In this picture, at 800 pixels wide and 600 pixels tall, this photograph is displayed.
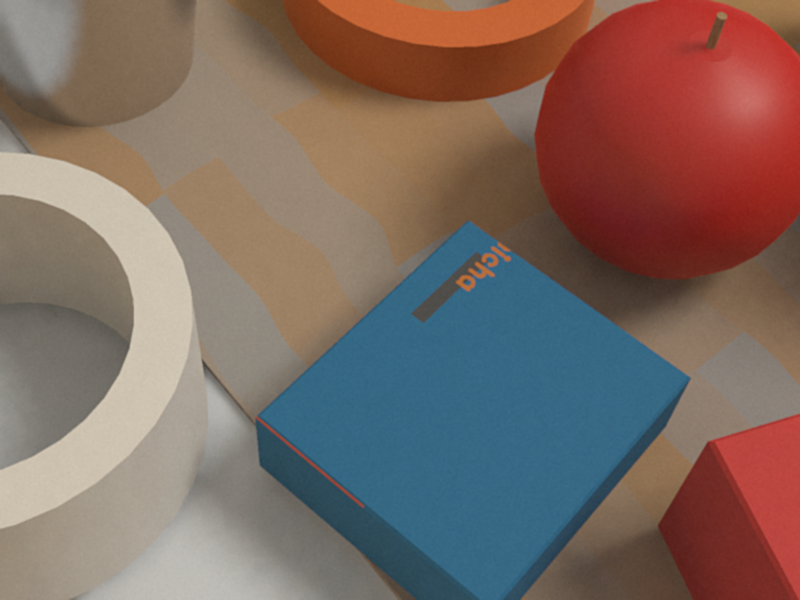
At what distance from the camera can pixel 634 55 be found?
0.996 ft

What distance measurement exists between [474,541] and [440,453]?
0.023 metres

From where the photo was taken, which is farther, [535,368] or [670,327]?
[670,327]

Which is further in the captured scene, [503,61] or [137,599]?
[503,61]

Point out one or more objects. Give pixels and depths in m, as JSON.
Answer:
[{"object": "box", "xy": [468, 423], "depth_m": 0.288}]

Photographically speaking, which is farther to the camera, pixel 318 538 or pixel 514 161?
pixel 514 161

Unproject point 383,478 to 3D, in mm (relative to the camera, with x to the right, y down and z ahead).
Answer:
(-4, 41, 279)

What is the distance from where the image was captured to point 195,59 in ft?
1.267

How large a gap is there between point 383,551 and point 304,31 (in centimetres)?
18.1

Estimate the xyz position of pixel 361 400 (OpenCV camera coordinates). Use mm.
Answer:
(-9, 24, 290)

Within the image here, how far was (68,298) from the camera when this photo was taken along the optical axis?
0.328m

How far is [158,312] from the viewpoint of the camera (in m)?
0.276

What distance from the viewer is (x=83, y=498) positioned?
254 mm

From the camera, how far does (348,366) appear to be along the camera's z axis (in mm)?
295

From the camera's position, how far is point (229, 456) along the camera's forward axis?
0.313 meters

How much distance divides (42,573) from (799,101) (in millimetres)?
215

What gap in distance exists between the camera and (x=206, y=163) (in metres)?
0.363
